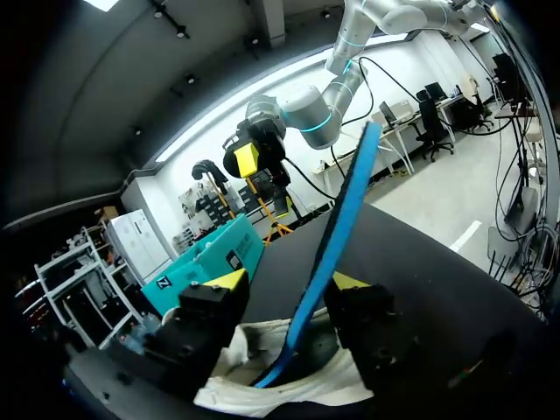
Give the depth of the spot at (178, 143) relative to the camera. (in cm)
291.3 cm

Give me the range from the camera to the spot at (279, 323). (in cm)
15.2 cm

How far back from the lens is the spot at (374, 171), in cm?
309.3 cm

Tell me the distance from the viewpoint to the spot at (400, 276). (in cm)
21.6 cm

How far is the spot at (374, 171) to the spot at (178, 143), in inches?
145.6 in

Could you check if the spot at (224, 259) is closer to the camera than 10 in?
No

